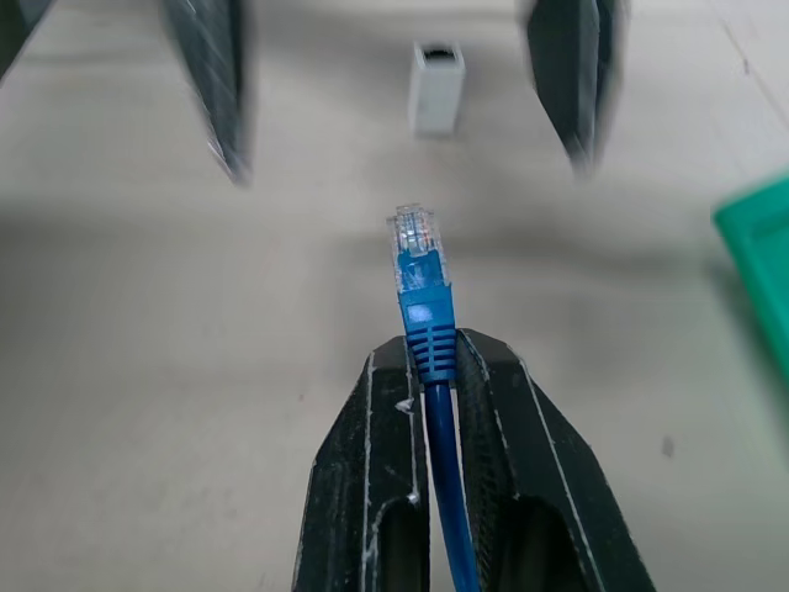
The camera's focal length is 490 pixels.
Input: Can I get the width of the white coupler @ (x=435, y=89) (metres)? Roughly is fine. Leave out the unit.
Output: 0.02
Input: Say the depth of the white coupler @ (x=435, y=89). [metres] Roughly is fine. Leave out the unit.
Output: 0.19
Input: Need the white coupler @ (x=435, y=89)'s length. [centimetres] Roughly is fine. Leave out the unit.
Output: 4
